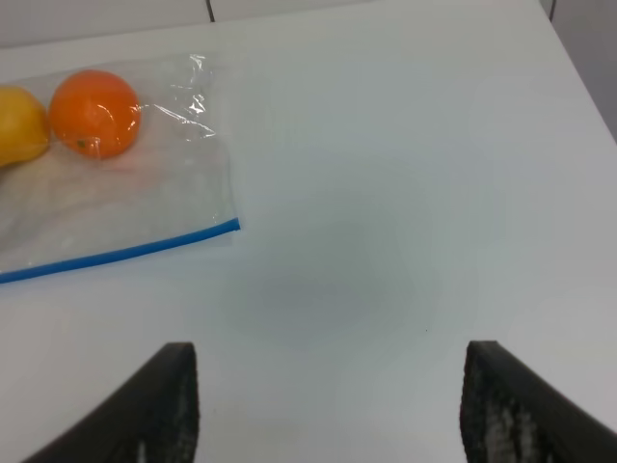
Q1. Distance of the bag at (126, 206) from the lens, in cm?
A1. Close to 49.1 centimetres.

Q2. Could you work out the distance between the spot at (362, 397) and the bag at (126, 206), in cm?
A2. They're about 25.6 centimetres apart.

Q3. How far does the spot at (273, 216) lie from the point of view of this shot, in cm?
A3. Approximately 47.0 centimetres.

